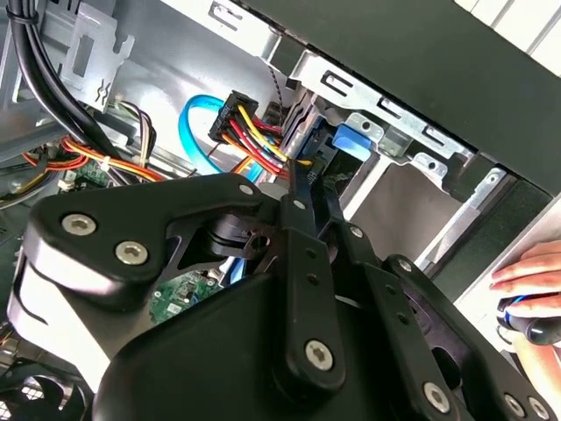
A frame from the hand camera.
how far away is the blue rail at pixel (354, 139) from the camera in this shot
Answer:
Depth: 0.149 metres.
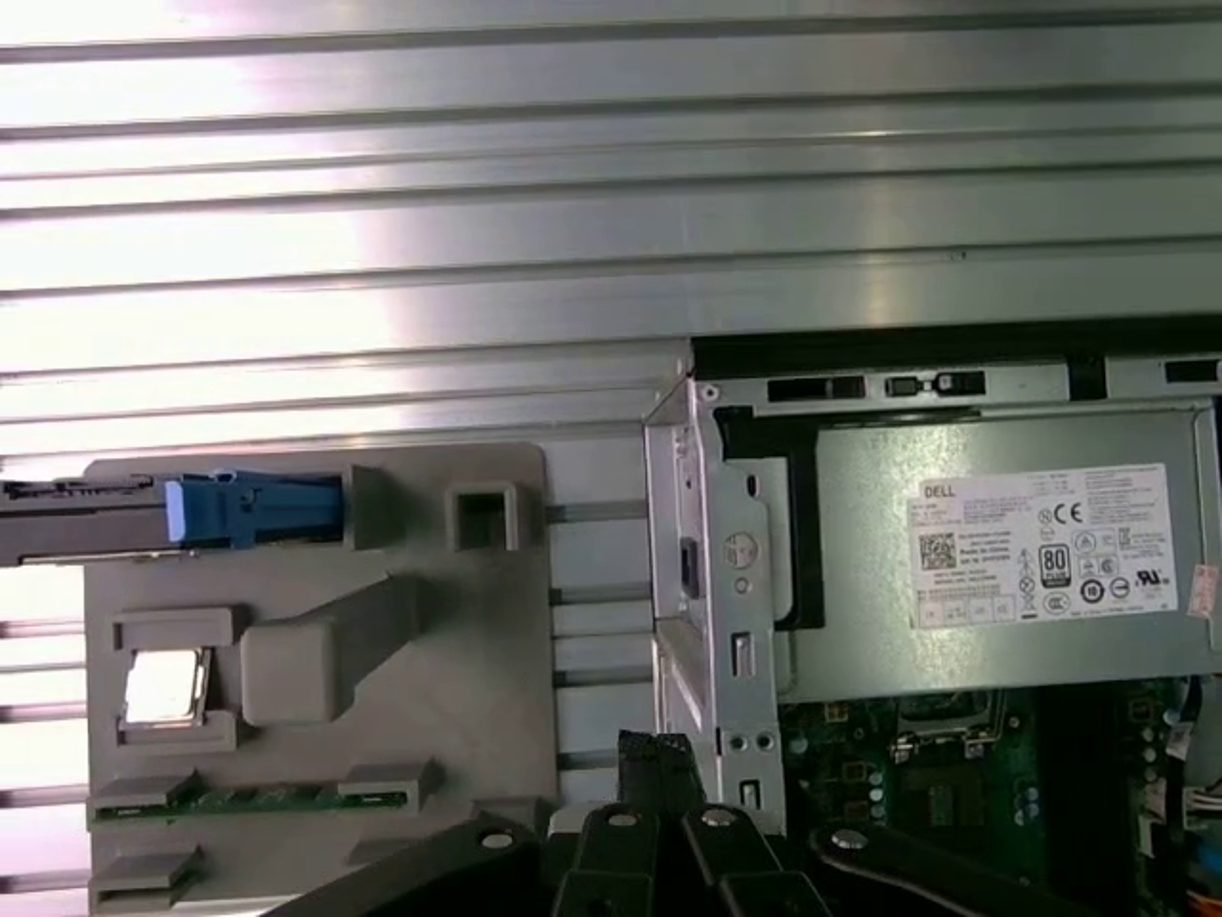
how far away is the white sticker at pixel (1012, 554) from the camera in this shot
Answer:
Depth: 0.212 metres.
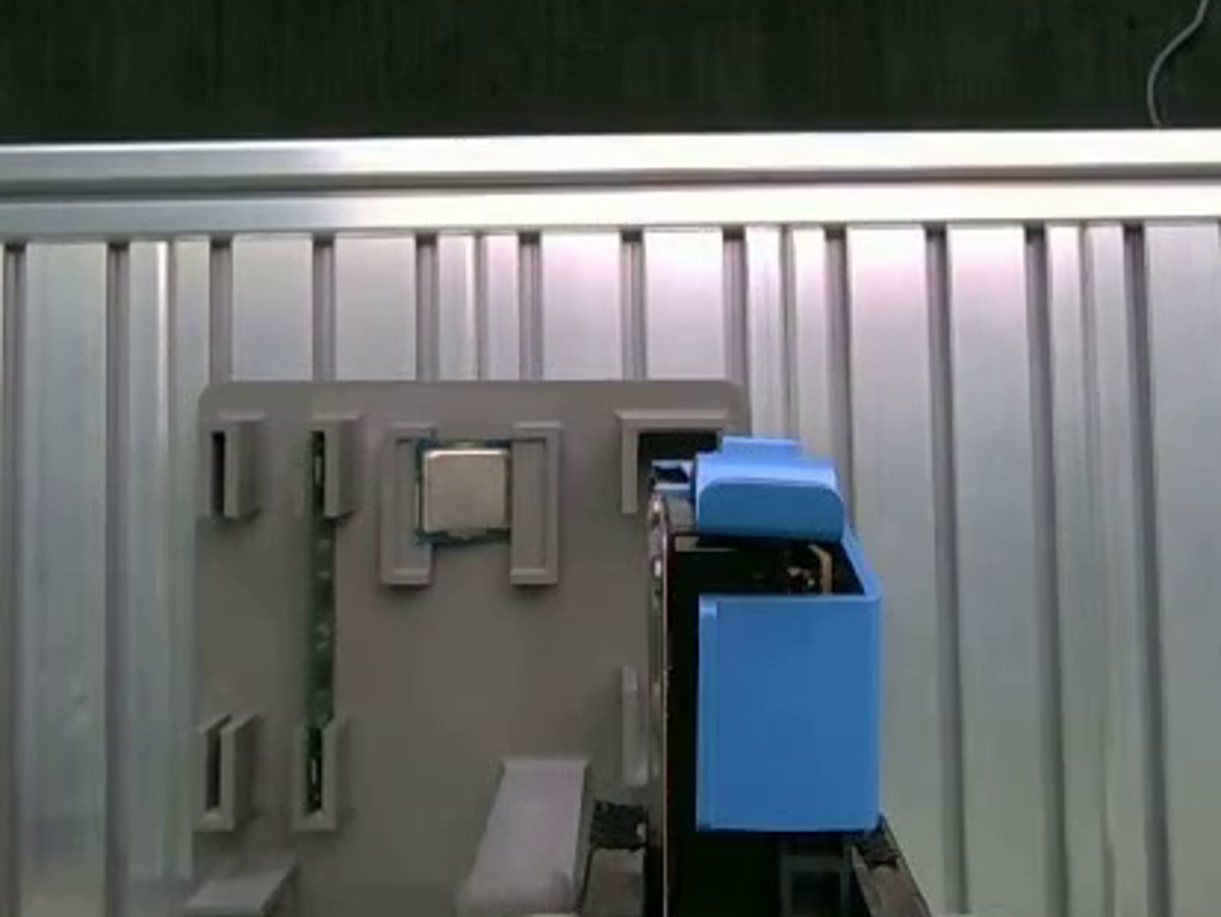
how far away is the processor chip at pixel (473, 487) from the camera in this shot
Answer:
Depth: 0.427 metres.
